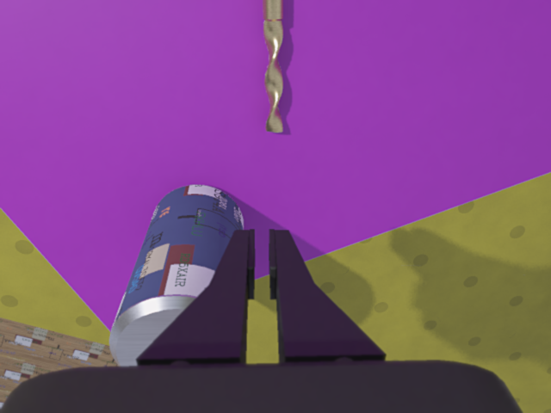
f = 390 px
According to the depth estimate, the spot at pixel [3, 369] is 1641 mm from the camera.
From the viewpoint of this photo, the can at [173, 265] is 194 mm away.
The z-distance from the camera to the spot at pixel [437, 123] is 272 mm.
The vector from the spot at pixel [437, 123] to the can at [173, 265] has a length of 202 mm.
